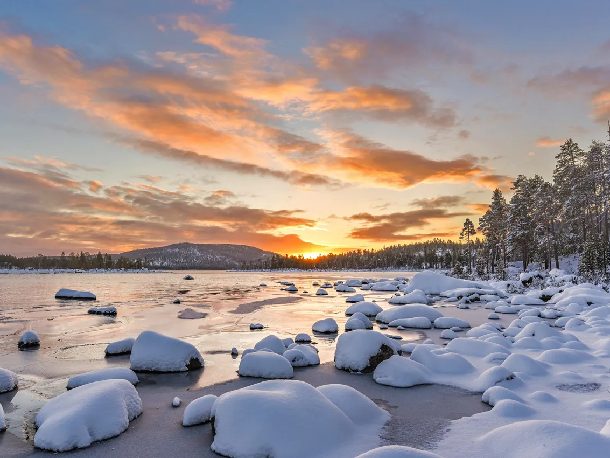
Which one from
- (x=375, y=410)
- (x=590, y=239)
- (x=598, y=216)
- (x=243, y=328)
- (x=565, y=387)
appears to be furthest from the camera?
(x=598, y=216)

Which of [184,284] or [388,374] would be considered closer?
[388,374]

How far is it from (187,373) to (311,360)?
13.1ft

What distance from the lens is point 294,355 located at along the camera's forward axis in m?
12.0

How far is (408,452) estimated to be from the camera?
4841 mm

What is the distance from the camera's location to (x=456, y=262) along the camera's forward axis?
75667 mm

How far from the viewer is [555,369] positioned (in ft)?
36.5

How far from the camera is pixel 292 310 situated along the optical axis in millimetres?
27344

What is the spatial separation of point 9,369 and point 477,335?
16.9 m

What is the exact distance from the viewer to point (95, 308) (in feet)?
80.8

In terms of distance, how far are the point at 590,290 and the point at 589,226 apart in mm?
36897

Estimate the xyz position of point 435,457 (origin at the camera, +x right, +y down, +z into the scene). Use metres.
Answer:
(1.71, 3.00, 4.91)

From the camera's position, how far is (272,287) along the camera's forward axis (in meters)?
56.8

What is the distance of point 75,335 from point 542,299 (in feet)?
108

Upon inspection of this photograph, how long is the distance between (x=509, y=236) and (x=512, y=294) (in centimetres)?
2480

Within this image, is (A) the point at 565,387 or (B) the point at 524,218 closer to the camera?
(A) the point at 565,387

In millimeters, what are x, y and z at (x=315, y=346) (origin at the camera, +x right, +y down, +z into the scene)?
(387, 4773, 14951)

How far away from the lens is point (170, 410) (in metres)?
7.98

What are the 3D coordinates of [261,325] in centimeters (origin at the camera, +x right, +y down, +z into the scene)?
(-230, 503, 1891)

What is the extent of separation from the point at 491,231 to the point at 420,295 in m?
48.5

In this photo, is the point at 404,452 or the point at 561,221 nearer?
the point at 404,452

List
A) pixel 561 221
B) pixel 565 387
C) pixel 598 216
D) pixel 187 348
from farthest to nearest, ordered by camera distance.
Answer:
pixel 561 221 > pixel 598 216 > pixel 187 348 > pixel 565 387

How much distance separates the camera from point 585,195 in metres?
48.3
